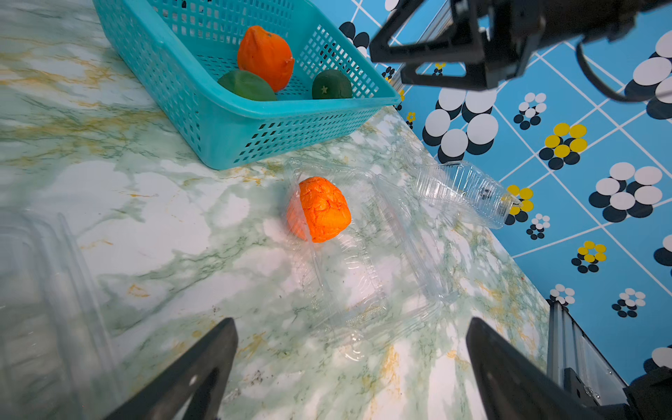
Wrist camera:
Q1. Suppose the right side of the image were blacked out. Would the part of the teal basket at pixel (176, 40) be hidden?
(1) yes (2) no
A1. 2

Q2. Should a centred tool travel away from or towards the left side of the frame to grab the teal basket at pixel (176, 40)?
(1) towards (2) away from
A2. 1

